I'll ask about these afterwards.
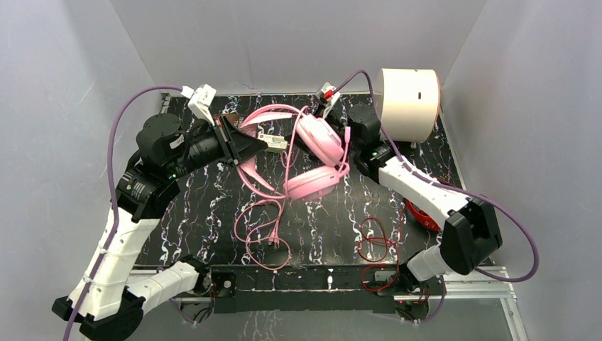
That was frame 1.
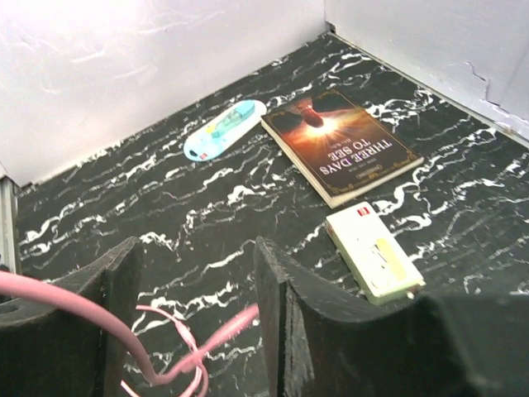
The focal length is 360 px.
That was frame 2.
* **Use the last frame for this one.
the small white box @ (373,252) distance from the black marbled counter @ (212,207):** 235 millimetres
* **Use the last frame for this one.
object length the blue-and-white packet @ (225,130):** 170 millimetres
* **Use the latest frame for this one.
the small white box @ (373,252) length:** 113 millimetres
